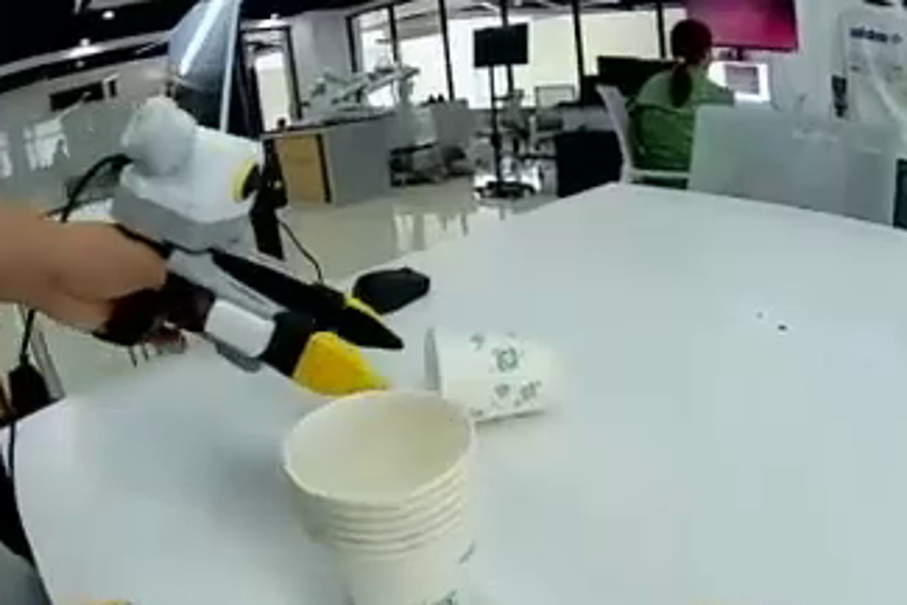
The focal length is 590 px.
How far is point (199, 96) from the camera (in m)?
0.640
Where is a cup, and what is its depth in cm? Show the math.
Position in the image: (495, 372)
Opposite edges: (488, 420), (495, 337)
Size in pixels = √((495 − 488)² + (420 − 337)²) = 83 px
True size ≈ 5.7 cm
Distance = focal length × true size / size in pixels = 590 × 5.7 / 83 = 40.5 cm
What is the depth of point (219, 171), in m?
0.292
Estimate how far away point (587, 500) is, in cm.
32.8
